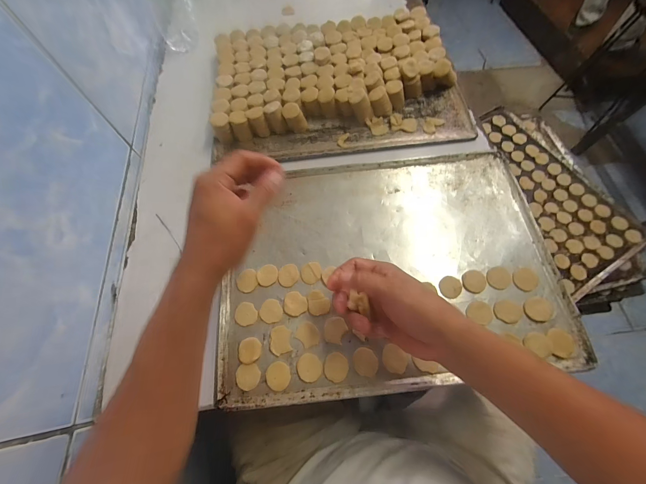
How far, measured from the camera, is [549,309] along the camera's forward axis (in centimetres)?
35.3

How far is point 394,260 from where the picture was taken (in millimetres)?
392

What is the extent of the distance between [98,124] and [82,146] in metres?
0.054

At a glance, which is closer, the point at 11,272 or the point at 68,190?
the point at 11,272

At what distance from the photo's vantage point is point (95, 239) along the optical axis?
14.47 inches

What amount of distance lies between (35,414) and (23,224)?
0.186 meters

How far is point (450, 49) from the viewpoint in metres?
2.075

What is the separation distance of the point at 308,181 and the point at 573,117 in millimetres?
1831

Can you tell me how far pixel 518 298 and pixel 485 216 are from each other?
124mm

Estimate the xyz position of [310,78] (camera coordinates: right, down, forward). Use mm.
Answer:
(-22, -294, 494)

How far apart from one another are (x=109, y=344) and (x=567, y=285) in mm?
812

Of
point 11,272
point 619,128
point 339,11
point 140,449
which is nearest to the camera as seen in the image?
point 140,449

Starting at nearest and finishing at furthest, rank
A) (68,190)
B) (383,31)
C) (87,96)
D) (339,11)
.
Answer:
(68,190)
(87,96)
(383,31)
(339,11)

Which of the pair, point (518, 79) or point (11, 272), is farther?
point (518, 79)

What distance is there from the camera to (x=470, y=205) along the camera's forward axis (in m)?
0.421

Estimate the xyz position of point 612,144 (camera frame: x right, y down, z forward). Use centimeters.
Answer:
(152.3, -51.2, 145.1)

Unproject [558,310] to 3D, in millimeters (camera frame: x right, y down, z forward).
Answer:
(300, 87, 352)

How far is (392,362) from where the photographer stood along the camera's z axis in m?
0.337

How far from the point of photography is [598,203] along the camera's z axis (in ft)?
2.064

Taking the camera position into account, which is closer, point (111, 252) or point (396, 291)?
point (396, 291)

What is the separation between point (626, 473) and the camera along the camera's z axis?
225 mm

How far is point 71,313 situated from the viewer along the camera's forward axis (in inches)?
12.53

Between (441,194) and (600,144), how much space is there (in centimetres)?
179.3
